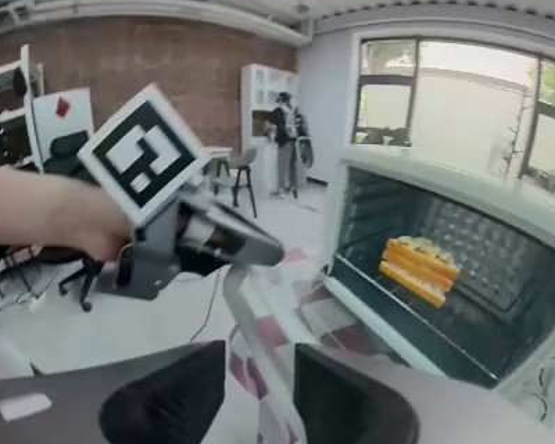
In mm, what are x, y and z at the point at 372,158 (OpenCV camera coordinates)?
(123, -82, 257)

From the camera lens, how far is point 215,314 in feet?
3.881

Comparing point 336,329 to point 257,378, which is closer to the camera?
point 257,378

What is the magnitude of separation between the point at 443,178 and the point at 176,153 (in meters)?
0.242

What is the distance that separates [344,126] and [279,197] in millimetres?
1537

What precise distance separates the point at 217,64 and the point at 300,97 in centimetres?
157.4

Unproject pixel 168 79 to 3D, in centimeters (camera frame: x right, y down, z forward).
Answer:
(-133.3, -182.7, 219.0)

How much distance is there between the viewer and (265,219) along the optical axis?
2.424 metres

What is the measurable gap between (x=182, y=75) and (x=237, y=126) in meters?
1.092

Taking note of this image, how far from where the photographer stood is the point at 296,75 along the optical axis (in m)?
3.276

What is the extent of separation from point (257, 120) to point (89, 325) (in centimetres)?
316.6

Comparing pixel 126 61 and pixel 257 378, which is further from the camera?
pixel 126 61

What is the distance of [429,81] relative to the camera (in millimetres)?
2269

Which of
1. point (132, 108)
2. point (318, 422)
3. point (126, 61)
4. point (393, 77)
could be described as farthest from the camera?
point (393, 77)

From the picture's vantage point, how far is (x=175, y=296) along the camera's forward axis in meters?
1.282

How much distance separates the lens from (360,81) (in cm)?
290.4

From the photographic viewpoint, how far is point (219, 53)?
246.3 centimetres

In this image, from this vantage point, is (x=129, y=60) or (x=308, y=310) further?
(x=129, y=60)

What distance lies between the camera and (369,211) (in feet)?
1.105

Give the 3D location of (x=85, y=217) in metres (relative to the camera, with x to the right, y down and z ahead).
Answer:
(-0.146, -0.006, 0.124)

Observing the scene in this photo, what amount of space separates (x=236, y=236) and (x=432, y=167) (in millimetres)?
213

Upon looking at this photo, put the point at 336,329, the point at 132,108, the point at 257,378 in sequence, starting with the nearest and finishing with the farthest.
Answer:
1. the point at 132,108
2. the point at 257,378
3. the point at 336,329

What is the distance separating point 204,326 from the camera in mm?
1088
